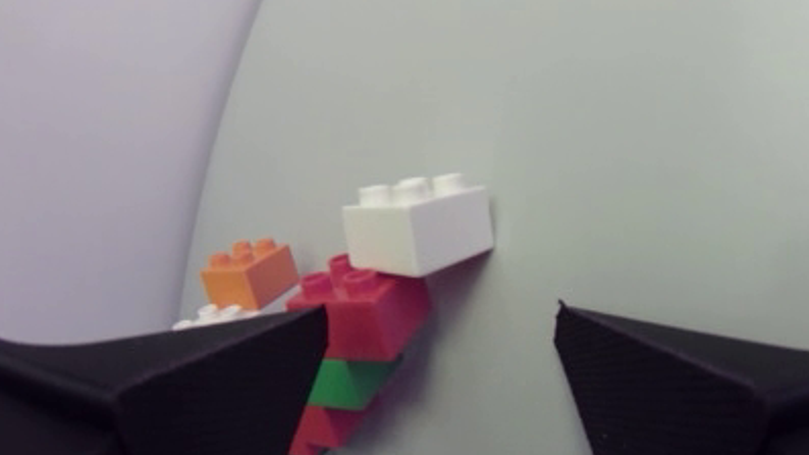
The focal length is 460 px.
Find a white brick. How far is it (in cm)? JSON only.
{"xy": [416, 229], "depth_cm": 12.0}
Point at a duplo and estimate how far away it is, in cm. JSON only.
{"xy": [343, 323], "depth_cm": 12.5}
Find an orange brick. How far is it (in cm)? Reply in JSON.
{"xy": [249, 272], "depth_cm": 17.7}
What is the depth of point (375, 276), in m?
0.128
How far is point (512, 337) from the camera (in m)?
0.127
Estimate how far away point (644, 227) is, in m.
0.105
